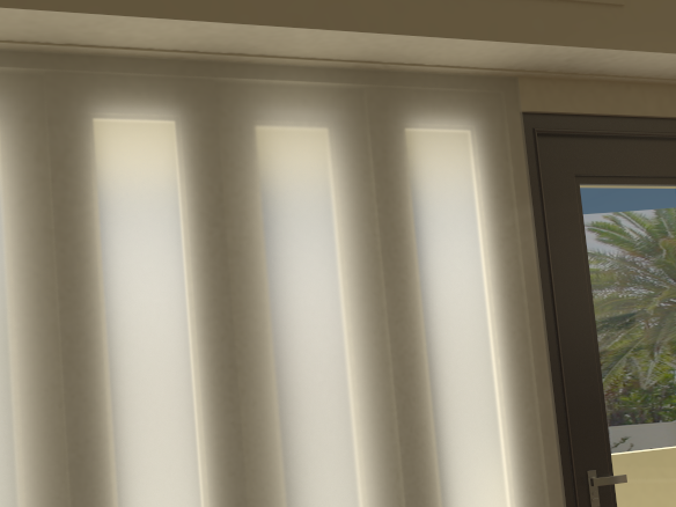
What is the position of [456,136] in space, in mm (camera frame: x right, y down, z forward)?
(416, -413, 3716)

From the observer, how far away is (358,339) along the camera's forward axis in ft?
11.2

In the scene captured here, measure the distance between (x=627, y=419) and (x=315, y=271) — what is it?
54.4 inches

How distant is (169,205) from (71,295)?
429 mm

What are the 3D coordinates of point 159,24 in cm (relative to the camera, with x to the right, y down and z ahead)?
(-53, -68, 306)

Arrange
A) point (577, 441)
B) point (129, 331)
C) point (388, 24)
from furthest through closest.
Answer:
point (577, 441) > point (388, 24) > point (129, 331)

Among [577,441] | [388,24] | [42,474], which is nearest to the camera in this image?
[42,474]

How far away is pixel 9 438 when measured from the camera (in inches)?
113

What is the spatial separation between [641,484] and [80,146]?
237cm

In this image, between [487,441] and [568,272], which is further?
[568,272]

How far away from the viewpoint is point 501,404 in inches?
141

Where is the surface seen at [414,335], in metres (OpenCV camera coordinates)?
(0.26, 0.28, 3.50)

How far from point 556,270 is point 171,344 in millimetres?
1505

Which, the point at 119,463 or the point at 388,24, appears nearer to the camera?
the point at 119,463

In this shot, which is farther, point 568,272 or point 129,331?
point 568,272

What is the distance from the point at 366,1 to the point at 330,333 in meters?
1.07

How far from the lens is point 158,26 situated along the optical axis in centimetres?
306

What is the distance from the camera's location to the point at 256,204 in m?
3.34

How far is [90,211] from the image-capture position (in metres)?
3.10

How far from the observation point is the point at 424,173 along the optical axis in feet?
11.9

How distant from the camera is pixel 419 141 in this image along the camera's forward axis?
144 inches

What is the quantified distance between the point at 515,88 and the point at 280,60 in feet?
3.07

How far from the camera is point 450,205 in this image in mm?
3653
